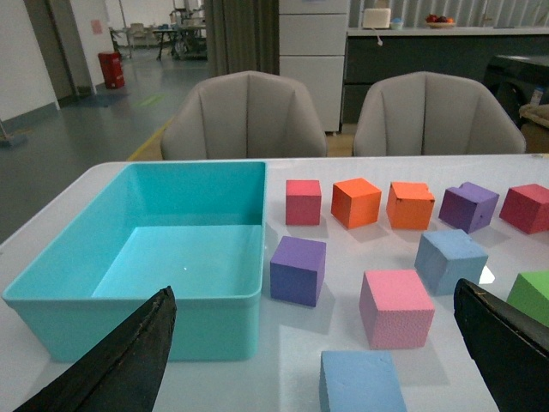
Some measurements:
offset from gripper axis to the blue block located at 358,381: 6.0cm right, 18.8cm down
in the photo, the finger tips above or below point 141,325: above
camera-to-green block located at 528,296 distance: 37.4cm
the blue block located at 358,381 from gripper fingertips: 21.8cm
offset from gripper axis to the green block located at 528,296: 27.2cm right, 19.9cm down
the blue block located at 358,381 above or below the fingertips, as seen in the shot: below
